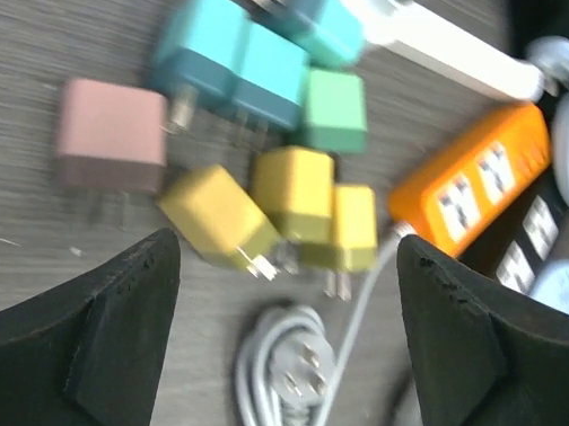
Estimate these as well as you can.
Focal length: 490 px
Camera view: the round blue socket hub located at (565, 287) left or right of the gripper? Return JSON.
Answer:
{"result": "right"}
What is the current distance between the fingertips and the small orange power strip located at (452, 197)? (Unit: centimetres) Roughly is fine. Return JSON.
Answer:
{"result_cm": 20}
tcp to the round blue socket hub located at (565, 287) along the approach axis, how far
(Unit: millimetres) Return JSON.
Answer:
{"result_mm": 100}
